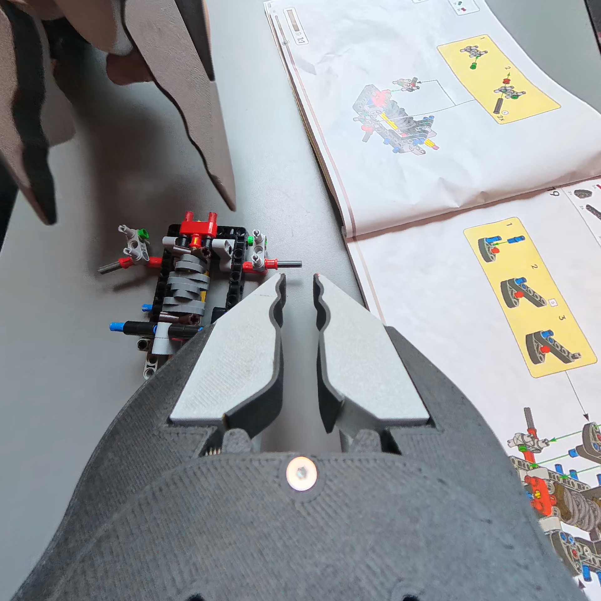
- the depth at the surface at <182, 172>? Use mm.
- About 201 mm.
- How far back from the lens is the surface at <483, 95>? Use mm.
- It's 197 mm away.
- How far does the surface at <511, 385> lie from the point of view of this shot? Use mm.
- Depth: 146 mm.
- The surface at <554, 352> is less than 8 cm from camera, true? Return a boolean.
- false
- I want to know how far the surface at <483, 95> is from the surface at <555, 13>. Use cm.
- Roughly 13.6 cm in a straight line.
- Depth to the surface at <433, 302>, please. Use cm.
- Roughly 16.1 cm from the viewpoint.
